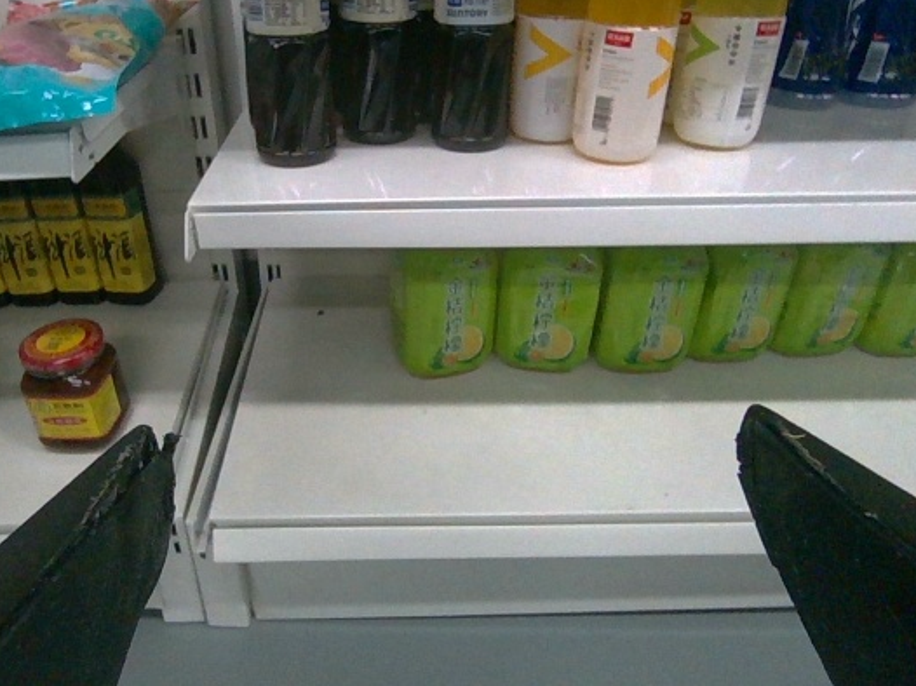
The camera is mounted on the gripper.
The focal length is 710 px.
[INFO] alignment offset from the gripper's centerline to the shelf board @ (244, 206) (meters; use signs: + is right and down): (-0.11, 0.14)
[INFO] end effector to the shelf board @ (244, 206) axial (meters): 0.39
